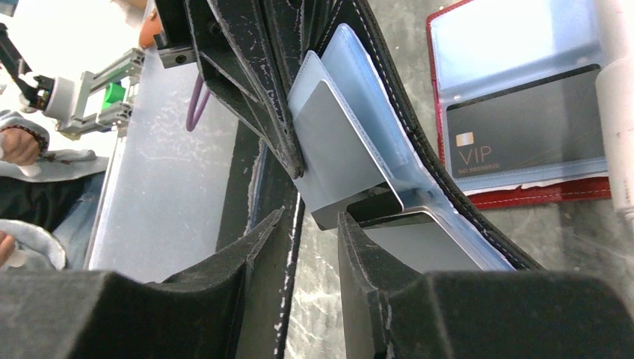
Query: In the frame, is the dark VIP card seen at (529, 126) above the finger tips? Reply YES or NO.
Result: YES
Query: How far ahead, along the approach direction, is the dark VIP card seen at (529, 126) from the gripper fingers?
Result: 6.7 cm
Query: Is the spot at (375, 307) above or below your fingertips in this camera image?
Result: below
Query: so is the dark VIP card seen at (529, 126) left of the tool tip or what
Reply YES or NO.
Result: NO
